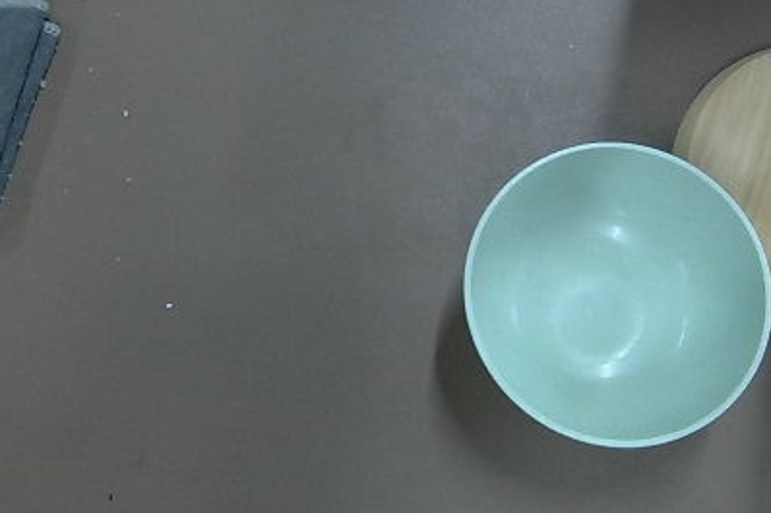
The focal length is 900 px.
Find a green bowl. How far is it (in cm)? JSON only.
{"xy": [620, 304], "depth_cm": 43.3}
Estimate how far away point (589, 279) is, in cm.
43.5
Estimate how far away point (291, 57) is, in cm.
46.5
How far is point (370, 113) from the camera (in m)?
0.461
